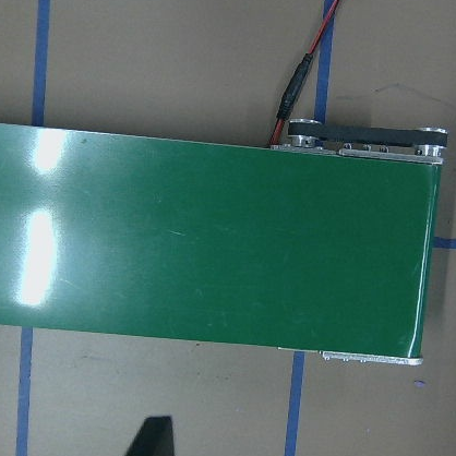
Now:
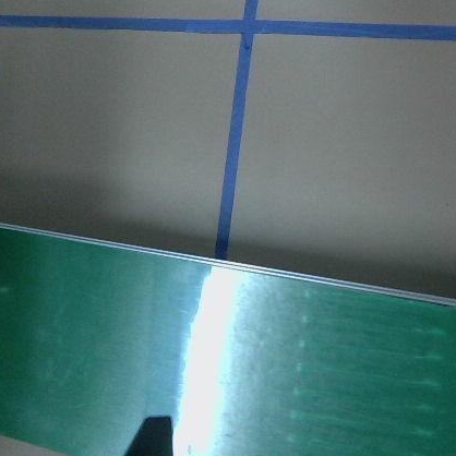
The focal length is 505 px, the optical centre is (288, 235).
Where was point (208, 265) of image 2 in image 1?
[22, 131]
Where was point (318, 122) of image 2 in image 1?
[116, 17]
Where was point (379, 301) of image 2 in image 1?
[170, 150]
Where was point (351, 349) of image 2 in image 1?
[151, 191]
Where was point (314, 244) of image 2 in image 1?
[122, 123]
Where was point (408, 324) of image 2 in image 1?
[193, 166]
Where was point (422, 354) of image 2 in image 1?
[206, 188]
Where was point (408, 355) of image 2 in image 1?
[195, 190]
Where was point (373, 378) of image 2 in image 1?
[170, 211]
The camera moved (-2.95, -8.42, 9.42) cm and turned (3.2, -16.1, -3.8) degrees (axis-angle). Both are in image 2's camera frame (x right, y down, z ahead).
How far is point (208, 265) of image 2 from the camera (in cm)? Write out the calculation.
Match in image 1: (22, 131)
Lens distortion: small
With the camera's turn undone = (22, 131) rotated by (-3.2, 16.1, 3.8) degrees = (191, 157)
Parallax in y = 157 − 265 = -108 px
Pixels from centre = 157 − 235 = -78 px
Depth = (focal length × move down − pixels from centre × move ahead) / parallax = (505 × (-8.42) − (-78) × 9.42) / (-108) = (-4252.1 − (-734.76)) / (-108) = -3517.34 / (-108) = 32.6 cm
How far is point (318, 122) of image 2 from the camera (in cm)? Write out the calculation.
Match in image 1: (116, 17)
Lens distortion: small
With the camera's turn undone = (116, 17) rotated by (-3.2, 16.1, 3.8) degrees = (279, 54)
Parallax in y = 54 − 122 = -68 px
Pixels from centre = 54 − 235 = -181 px
Depth = (focal length × move down − pixels from centre × move ahead) / parallax = (505 × (-8.42) − (-181) × 9.42) / (-68) = (-4252.1 − (-1705.02)) / (-68) = -2547.08 / (-68) = 37.5 cm
